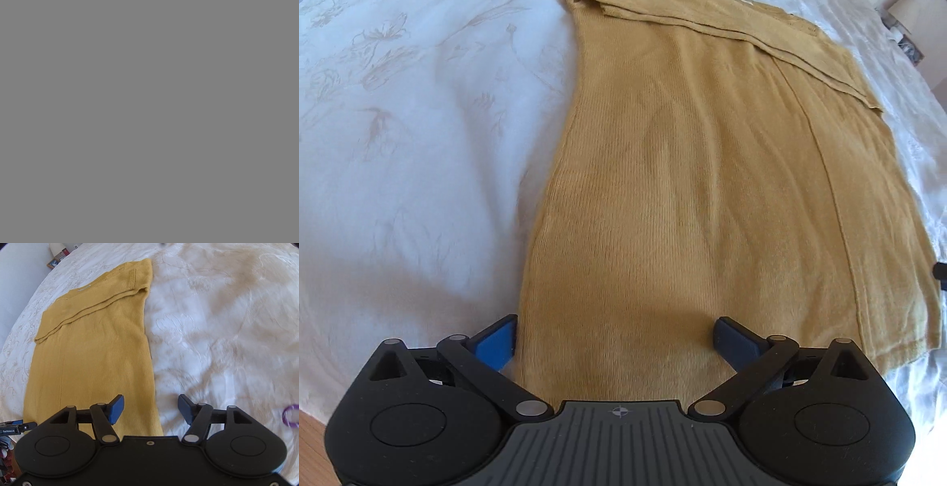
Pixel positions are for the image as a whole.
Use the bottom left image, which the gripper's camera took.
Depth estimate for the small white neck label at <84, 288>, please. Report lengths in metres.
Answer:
I'd estimate 0.355 metres.
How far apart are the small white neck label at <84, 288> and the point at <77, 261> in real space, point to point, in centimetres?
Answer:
I get 48.6 centimetres.
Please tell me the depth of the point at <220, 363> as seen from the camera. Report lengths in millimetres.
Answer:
Looks like 155 millimetres.
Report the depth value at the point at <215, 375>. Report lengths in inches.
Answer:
About 6.0 inches.
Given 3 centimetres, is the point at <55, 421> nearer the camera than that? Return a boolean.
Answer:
false
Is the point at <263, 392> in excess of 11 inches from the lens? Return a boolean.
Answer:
false
